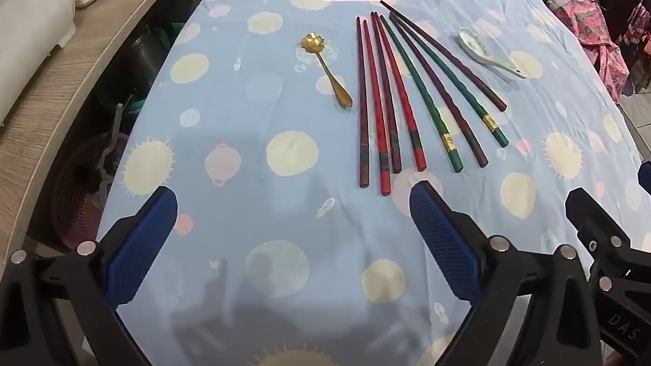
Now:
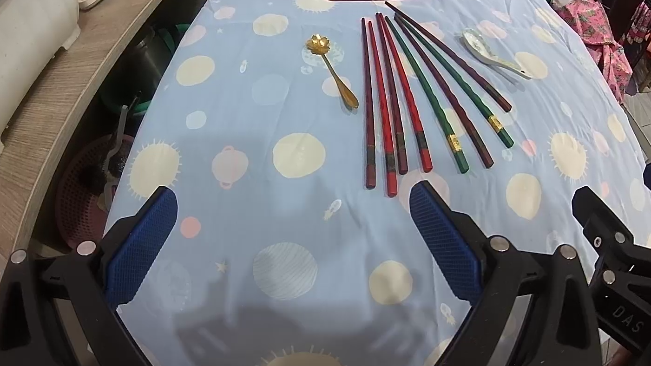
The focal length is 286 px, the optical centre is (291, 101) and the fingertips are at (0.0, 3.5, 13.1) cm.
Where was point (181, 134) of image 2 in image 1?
[175, 132]
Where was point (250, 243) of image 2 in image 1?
[244, 240]
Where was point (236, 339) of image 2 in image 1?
[232, 338]
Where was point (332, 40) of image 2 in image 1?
[326, 39]
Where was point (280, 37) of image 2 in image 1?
[274, 35]
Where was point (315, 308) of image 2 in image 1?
[311, 307]
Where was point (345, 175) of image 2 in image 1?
[338, 174]
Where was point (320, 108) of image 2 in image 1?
[313, 107]
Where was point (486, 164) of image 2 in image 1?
[480, 163]
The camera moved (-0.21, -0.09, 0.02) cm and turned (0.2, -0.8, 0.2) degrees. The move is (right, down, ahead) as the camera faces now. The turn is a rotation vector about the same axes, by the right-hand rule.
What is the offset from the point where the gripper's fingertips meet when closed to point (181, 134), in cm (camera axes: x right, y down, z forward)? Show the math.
Match in image 1: (175, 132)
Lens distortion: small
Without the rotation = (175, 132) rotated by (-0.2, 0.8, -0.2) degrees = (180, 133)
Shift in x = 180 - 181 = -1 px, too small to triangulate
Estimated depth ~ 28.6 cm
Right of the camera ~ -11.6 cm
Down from the camera ~ 3.5 cm
From the fingertips = (right, down, depth) - fingertips = (-11.6, 3.5, 28.6) - (0.0, 3.5, 13.1) = (-11.6, 0.0, 15.5) cm
Between the fingers? no
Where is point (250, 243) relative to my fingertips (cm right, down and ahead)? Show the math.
Match in image 1: (244, 240)
Lens distortion: too large to triangulate
Estimated depth ~ 20.7 cm
Right of the camera ~ -3.2 cm
Down from the camera ~ 11.3 cm
From the fingertips = (right, down, depth) - fingertips = (-3.2, 11.3, 20.7) - (0.0, 3.5, 13.1) = (-3.2, 7.8, 7.6) cm
Between the fingers? no
